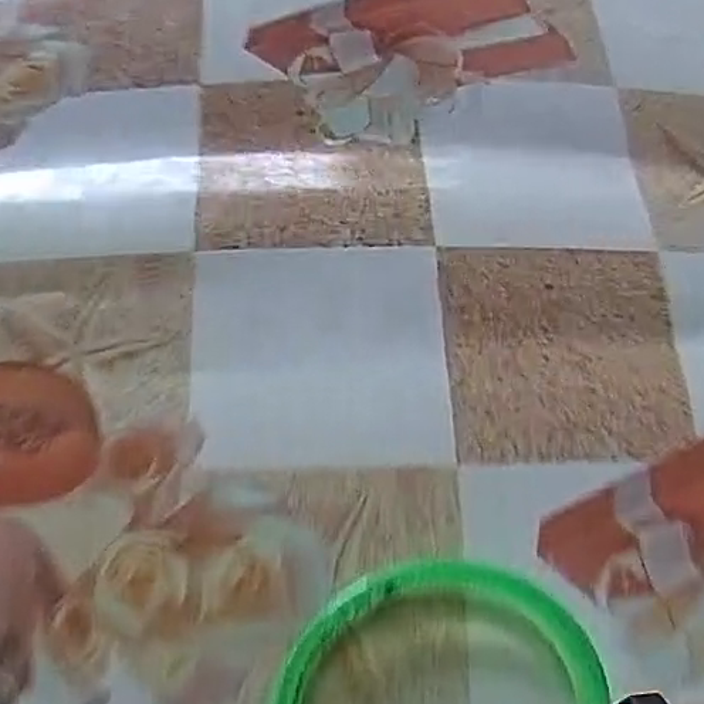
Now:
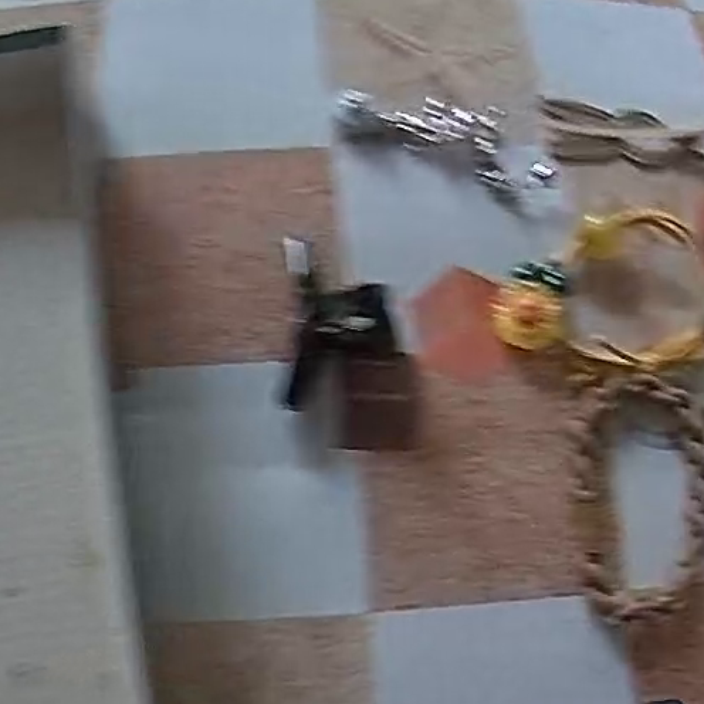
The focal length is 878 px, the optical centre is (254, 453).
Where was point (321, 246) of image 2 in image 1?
out of view
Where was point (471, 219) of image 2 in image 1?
out of view
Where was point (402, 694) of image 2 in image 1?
out of view
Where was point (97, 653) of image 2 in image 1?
out of view
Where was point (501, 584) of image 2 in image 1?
out of view
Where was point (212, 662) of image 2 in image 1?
out of view
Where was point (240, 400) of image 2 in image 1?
out of view
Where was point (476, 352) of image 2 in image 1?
out of view
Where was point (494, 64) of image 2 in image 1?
out of view
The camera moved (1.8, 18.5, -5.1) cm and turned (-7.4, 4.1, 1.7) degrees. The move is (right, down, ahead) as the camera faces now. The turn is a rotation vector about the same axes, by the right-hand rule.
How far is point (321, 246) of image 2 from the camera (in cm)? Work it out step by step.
Same point in image 1: out of view, so can't triangulate
Depth ~ 22.9 cm
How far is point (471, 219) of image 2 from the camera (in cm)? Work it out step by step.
Same point in image 1: out of view, so can't triangulate
Depth ~ 23.1 cm
